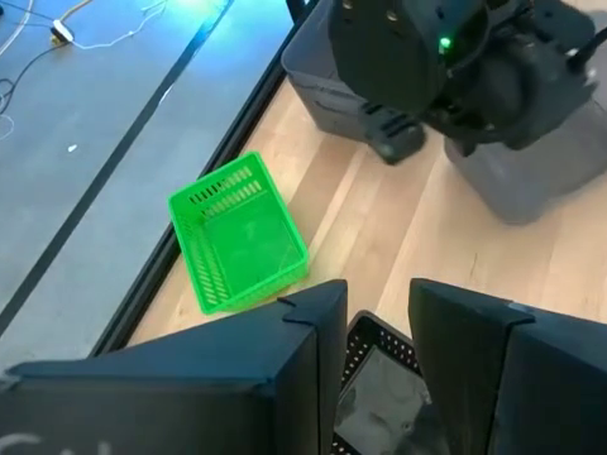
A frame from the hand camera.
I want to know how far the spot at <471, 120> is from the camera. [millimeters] Approximately 263 mm
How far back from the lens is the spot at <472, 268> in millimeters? Approximately 378 mm
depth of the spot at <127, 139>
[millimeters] Approximately 1902 mm
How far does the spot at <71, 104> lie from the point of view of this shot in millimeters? Approximately 2126 mm
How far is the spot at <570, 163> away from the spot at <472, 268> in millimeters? Approximately 156 mm
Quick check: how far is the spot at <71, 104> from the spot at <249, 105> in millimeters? Approximately 1963 mm
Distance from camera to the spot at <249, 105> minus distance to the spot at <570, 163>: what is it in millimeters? Approximately 147 mm
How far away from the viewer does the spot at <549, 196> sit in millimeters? Approximately 388 mm
